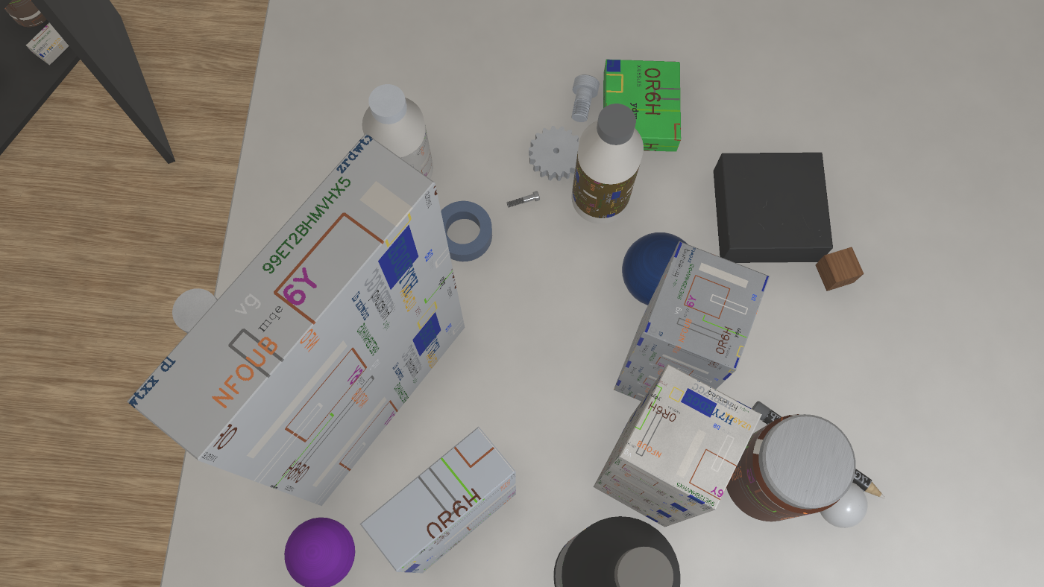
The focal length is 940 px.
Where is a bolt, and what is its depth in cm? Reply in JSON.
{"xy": [584, 96], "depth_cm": 90.1}
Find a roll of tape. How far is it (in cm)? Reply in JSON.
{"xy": [475, 216], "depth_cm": 86.6}
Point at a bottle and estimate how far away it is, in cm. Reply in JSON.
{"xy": [607, 165], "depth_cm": 77.2}
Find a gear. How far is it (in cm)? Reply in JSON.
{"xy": [554, 153], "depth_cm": 89.2}
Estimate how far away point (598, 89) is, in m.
0.91
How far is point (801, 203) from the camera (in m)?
0.85
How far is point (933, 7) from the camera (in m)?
0.95
